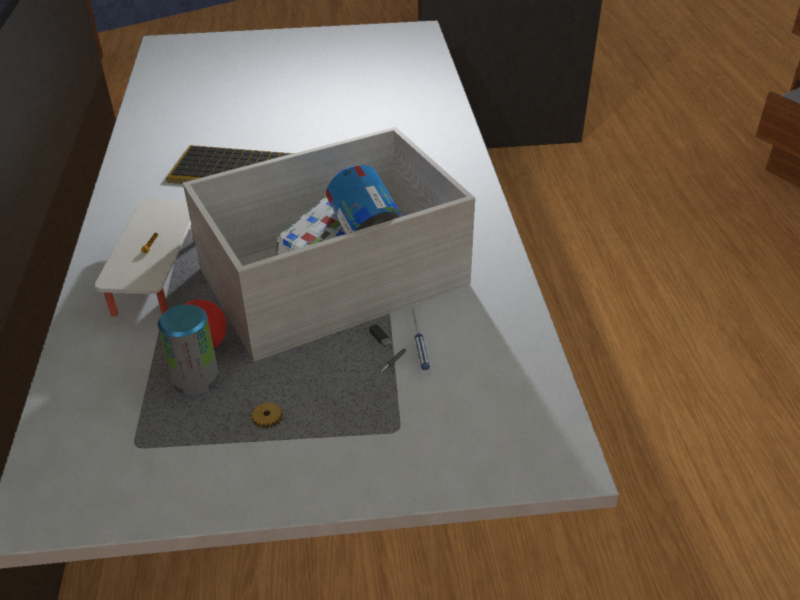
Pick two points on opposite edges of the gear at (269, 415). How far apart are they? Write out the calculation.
Physical size ~ 4.3 cm
Edges: (251, 415), (282, 415)
Size in pixels = 282 - 251 = 31 px
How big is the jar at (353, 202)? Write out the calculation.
Physical size ~ 8.4 cm
Edges: (335, 213), (384, 186)
Size in pixels = sqrt((384 - 335)**2 + (213 - 186)**2) = 56 px
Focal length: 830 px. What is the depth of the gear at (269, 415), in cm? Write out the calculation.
Distance = focal length * physical size / size in pixels = 830 * 4.3 / 31 = 115.1 cm
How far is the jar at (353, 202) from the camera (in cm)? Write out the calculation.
Distance = focal length * physical size / size in pixels = 830 * 8.4 / 56 = 124.5 cm
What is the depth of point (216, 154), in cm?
168.3
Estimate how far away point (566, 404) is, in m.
1.169
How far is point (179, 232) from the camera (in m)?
1.374
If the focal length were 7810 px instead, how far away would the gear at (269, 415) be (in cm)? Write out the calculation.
Distance = focal length * physical size / size in pixels = 7810 * 4.3 / 31 = 1083.3 cm
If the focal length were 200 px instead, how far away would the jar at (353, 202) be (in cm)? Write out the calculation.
Distance = focal length * physical size / size in pixels = 200 * 8.4 / 56 = 30.0 cm
